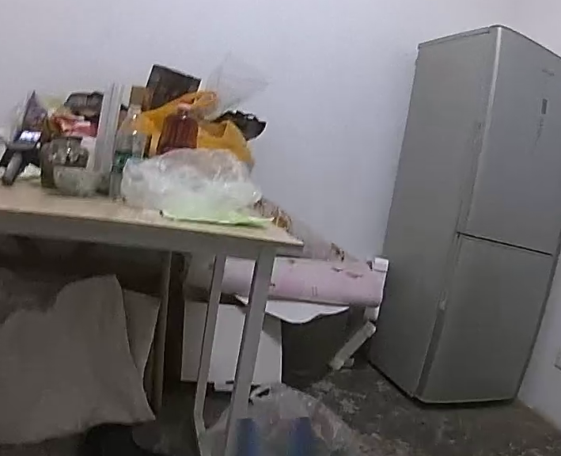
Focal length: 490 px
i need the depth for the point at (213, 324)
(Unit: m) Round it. 1.59 m
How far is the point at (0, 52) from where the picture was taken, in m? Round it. 1.79 m
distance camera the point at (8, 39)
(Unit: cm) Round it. 179 cm
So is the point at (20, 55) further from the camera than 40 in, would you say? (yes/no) yes
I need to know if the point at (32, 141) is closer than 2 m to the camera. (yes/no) yes
